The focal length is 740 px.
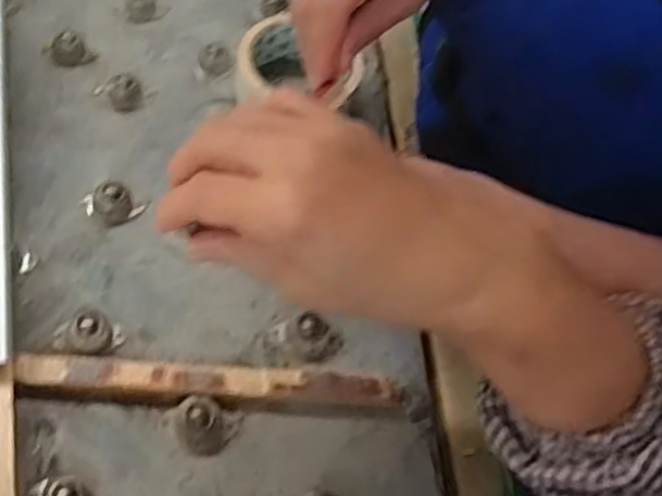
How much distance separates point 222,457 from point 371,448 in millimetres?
88

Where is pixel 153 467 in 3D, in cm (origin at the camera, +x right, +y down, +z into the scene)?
(-10.4, 12.6, 43.7)

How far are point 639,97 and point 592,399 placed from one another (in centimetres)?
12.5

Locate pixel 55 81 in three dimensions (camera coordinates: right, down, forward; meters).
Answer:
(-0.218, -0.131, 0.555)

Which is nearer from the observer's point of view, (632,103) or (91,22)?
(632,103)

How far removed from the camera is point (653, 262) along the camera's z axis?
360 millimetres

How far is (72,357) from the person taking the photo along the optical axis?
44.2 centimetres

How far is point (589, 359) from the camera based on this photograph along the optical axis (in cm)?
30.5

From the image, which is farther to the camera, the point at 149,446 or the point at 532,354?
the point at 149,446

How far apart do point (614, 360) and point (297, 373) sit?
0.663 feet

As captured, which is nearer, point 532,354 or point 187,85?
point 532,354

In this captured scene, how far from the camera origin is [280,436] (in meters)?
0.459

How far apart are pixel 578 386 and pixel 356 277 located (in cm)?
8.9

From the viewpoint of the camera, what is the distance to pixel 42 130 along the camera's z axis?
1.749ft

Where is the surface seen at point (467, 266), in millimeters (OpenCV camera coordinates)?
(47, 5, 284)

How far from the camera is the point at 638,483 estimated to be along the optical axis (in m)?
0.292

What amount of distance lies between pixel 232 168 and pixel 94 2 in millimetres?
383

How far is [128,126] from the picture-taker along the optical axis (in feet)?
1.791

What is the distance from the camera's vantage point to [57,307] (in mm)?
466

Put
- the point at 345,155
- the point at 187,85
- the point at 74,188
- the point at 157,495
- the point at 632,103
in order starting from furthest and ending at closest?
the point at 187,85 > the point at 74,188 > the point at 157,495 > the point at 632,103 > the point at 345,155

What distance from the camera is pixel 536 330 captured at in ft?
0.970

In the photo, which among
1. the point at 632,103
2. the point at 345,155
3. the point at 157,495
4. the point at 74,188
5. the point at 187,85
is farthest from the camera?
the point at 187,85

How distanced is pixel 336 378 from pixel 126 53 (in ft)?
1.011
